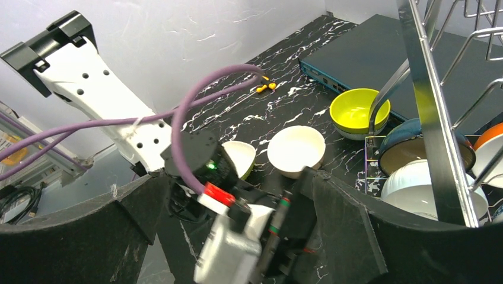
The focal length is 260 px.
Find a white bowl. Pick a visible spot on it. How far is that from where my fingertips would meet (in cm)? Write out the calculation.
Where the fingertips would meet: pixel (238, 175), depth ≈ 14.9 cm
White bowl: pixel (296, 148), depth ≈ 54.8 cm
Forward = object depth - fingertip depth = 54.8 - 14.9 = 39.9 cm
Right of the fingertips ≈ 10.2 cm
Down from the fingertips ≈ -1.0 cm
Straight-line distance = √(forward² + right² + down²) = √(39.9² + 10.2² + (-1.0)²) = 41.2 cm
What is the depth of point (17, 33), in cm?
56.1
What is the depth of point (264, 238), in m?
0.207
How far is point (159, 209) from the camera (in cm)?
13.6
